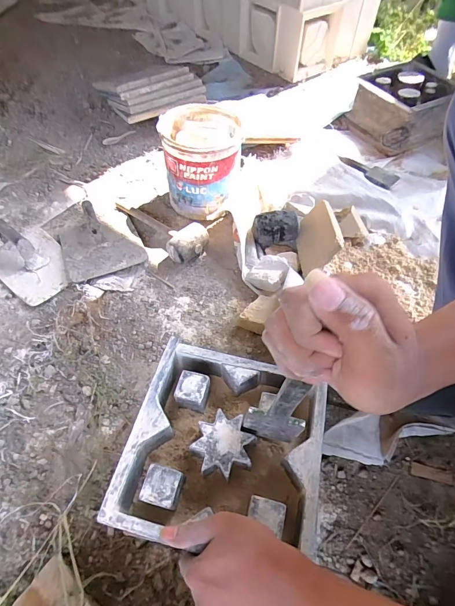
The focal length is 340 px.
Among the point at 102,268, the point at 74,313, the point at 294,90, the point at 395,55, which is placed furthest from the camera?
the point at 395,55

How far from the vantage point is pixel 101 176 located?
93.3cm

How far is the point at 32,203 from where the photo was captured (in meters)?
0.88

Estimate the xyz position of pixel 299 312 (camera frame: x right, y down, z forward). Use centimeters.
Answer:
(3.9, 0.5, 18.4)

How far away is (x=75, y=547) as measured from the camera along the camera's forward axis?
0.46 m

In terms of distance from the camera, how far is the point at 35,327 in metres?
0.65

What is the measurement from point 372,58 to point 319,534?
5.332 feet

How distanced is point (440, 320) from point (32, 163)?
1093mm

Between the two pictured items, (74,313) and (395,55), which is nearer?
(74,313)

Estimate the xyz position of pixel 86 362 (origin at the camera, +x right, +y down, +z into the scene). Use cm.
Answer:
(-25.2, 10.7, 61.3)

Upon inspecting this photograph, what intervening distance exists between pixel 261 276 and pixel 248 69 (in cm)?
98.3

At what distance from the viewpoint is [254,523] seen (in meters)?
0.35

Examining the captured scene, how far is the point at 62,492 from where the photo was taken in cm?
49.6

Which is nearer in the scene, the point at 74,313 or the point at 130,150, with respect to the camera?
the point at 74,313

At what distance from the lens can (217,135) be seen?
73.4 centimetres

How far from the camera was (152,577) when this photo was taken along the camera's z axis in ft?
1.45

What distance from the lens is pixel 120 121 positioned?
3.455 ft

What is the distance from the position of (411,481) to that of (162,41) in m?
1.66

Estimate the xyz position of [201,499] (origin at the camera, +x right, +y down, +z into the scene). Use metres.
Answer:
(-0.032, 0.243, 0.423)

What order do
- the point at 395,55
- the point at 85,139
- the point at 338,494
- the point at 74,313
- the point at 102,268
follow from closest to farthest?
1. the point at 338,494
2. the point at 74,313
3. the point at 102,268
4. the point at 85,139
5. the point at 395,55

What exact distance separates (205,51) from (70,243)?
3.419 feet

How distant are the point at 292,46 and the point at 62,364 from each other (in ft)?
3.97

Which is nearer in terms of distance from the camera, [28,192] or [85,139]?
[28,192]
